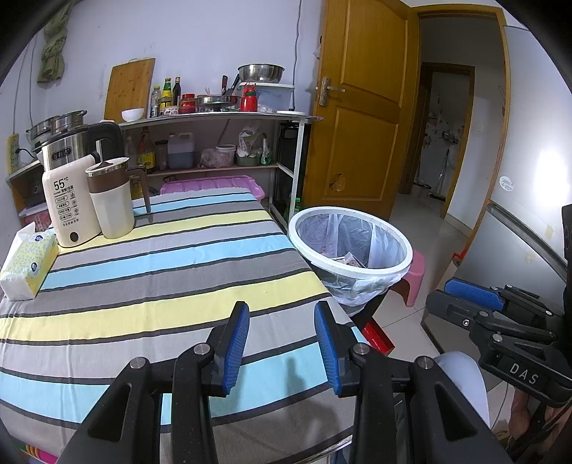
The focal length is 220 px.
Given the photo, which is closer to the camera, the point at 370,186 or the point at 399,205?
the point at 370,186

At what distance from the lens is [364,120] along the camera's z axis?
3.746 feet

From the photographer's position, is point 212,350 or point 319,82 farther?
point 319,82

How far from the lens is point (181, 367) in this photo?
64mm

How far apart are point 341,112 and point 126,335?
137.0 centimetres

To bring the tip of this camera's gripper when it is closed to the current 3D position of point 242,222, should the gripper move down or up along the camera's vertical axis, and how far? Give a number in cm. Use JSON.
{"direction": "up", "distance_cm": 8.6}

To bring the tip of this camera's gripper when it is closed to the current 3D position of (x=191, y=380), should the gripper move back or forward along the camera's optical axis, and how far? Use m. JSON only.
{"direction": "back", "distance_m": 0.072}

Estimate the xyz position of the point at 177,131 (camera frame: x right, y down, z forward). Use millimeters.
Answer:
(-642, -713, 1077)

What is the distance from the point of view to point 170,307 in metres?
0.22

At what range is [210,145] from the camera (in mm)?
1241

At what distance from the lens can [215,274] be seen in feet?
0.92

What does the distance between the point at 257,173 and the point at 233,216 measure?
1.13 metres

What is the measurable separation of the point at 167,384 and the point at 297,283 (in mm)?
227

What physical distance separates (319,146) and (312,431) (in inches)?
51.30

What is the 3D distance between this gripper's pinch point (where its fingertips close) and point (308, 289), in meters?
0.15

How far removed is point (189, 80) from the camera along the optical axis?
0.95m

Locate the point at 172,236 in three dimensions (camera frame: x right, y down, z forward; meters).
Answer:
(-0.192, -0.022, 0.345)

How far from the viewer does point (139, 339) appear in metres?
0.18

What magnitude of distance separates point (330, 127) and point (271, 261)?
3.689 feet

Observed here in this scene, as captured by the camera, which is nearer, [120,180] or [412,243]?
[120,180]

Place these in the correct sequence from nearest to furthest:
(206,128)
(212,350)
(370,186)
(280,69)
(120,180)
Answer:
1. (212,350)
2. (120,180)
3. (280,69)
4. (206,128)
5. (370,186)

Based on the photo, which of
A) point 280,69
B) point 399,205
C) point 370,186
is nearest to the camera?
point 280,69

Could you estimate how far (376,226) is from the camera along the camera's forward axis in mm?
470

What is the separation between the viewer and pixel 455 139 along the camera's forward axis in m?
2.44

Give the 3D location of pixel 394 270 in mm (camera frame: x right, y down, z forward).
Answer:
(170, 33, 308)

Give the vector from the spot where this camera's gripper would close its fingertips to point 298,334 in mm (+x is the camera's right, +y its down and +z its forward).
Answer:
(16, 54, 85)

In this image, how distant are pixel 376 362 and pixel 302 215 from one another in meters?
0.40
